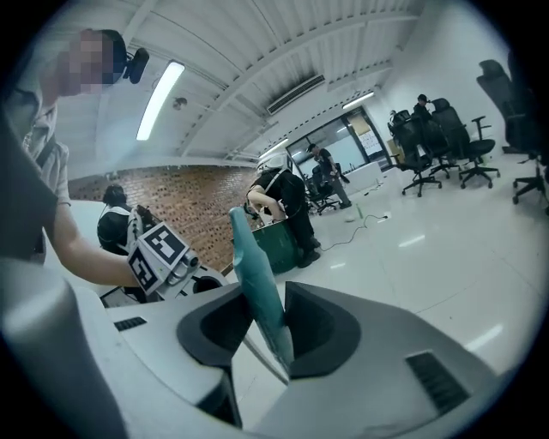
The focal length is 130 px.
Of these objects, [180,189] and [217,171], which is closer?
[180,189]

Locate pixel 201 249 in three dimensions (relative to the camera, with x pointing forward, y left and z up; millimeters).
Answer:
(2095, 1227, -592)

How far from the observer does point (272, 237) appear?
4.200 ft

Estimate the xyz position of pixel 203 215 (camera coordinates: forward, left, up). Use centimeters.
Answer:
(239.3, 131.9, 1.8)

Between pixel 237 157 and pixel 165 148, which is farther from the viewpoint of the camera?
pixel 237 157

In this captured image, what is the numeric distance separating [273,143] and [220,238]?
3558 mm

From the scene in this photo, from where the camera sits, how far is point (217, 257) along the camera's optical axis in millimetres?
2301

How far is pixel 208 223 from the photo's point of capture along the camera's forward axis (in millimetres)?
2432

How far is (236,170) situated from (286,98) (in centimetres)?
246.7

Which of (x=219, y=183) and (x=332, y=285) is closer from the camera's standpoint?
(x=332, y=285)

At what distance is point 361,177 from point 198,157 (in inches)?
168.46

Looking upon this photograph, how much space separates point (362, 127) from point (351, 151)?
99.6cm

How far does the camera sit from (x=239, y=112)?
228.8 centimetres

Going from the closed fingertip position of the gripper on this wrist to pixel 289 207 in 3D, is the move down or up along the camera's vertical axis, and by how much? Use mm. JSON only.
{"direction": "up", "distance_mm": 151}

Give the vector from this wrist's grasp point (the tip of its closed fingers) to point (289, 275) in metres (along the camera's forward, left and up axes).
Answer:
(1.285, -0.224, -0.623)

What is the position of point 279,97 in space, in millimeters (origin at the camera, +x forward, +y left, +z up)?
(2274, -195, 2664)

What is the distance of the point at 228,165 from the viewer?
3.586 meters

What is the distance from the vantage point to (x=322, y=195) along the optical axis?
298.5 centimetres

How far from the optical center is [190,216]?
2150 mm

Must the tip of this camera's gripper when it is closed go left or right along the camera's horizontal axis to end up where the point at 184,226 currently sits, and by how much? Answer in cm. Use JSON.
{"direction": "left", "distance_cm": 147.5}

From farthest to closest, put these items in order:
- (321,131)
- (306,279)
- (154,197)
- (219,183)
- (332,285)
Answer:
(321,131) → (219,183) → (154,197) → (306,279) → (332,285)

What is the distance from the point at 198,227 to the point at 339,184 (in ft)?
9.586

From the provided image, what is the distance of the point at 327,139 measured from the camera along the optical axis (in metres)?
3.770

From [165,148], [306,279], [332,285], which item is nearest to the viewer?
[332,285]

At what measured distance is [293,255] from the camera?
4.753 feet

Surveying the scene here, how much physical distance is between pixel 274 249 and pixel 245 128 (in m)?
3.096

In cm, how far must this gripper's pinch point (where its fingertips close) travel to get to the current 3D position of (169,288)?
13.8
